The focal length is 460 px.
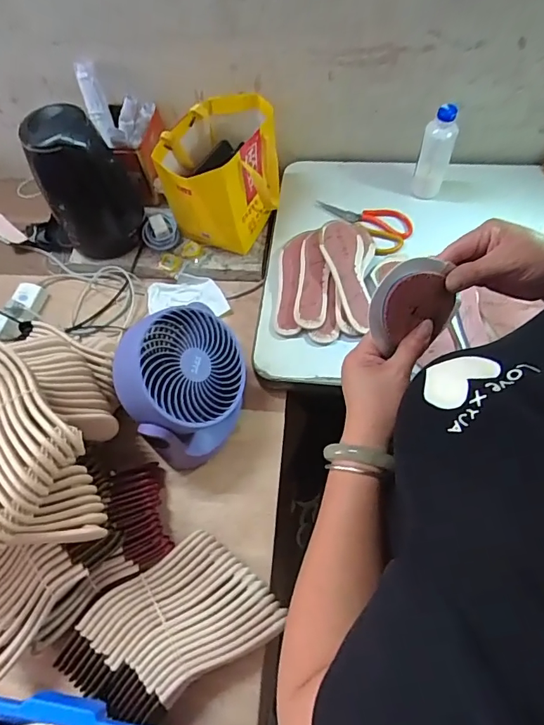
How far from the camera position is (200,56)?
2.708 feet

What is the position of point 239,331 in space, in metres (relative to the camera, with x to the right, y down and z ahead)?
(-0.060, -0.059, 0.868)

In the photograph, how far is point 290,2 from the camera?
28.54 inches

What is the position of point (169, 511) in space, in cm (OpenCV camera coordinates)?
(-16.5, 23.9, 74.8)

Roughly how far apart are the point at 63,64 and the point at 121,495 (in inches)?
31.31

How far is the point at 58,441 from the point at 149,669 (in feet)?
1.01

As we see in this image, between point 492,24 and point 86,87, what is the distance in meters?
0.71

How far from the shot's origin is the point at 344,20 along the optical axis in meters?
0.76

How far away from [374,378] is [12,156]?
1.09 m

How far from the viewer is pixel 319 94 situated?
2.923 ft

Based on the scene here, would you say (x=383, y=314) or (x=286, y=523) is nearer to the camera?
(x=383, y=314)

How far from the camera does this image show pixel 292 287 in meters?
0.84

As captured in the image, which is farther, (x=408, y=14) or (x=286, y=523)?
(x=286, y=523)

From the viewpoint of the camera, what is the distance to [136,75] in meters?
0.87

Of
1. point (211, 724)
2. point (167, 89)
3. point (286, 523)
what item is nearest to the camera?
point (211, 724)

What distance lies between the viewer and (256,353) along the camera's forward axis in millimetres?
792

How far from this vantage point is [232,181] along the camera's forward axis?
2.611 ft

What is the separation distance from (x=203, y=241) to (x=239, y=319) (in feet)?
0.62

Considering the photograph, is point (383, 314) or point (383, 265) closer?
point (383, 314)

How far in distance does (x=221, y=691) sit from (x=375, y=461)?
440 millimetres

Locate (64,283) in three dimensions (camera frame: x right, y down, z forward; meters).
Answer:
(-0.427, -0.163, 0.960)

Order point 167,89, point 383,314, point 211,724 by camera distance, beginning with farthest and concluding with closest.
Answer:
point 167,89, point 211,724, point 383,314

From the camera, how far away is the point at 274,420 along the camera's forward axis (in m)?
0.79
